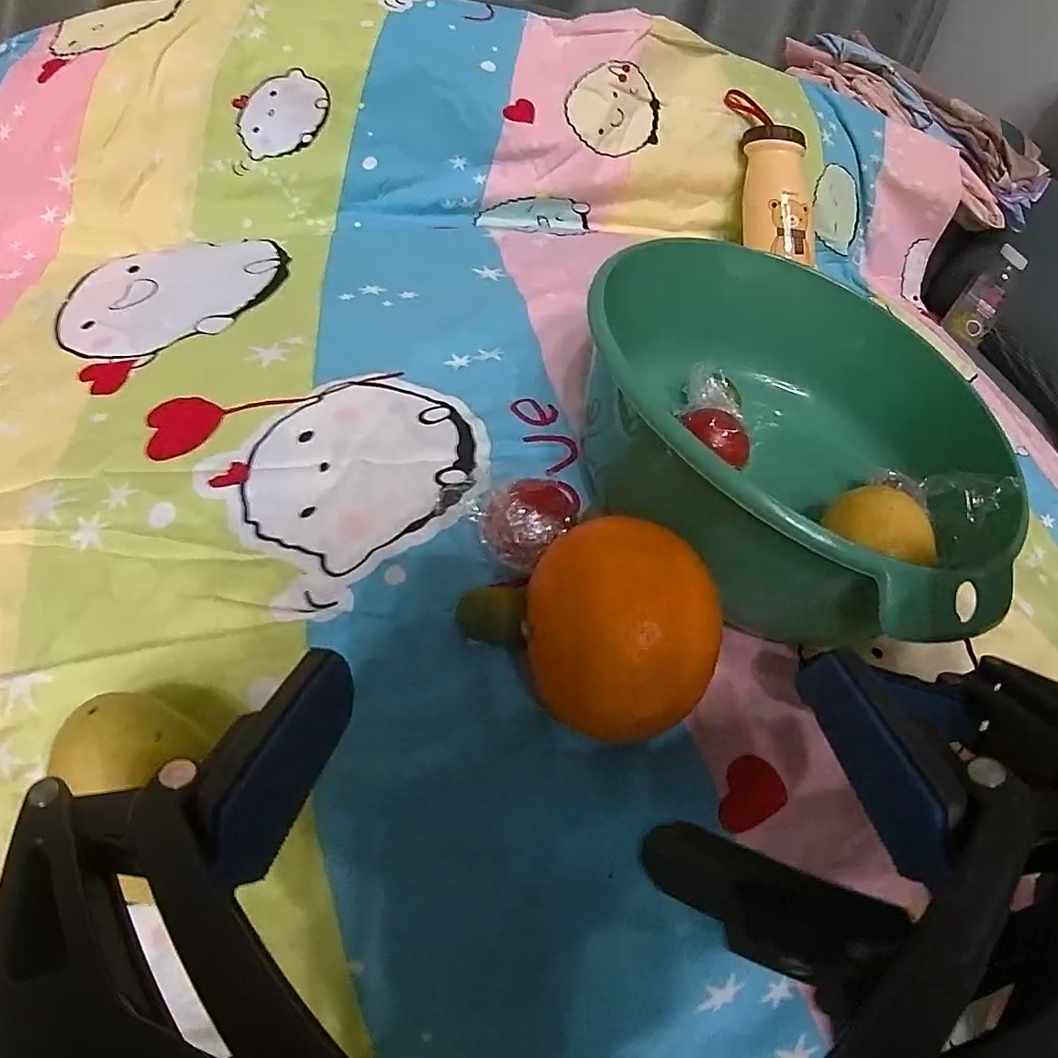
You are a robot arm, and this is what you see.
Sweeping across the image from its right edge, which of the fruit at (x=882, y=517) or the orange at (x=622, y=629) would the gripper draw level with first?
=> the fruit
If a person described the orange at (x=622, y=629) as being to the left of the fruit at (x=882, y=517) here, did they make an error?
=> no
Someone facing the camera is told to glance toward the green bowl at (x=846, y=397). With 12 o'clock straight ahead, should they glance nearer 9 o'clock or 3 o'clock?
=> 9 o'clock
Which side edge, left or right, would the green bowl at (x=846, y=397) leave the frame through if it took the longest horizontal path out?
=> left
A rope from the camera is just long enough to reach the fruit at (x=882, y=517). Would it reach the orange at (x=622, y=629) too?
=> yes
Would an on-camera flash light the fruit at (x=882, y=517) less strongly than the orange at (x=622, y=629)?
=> yes
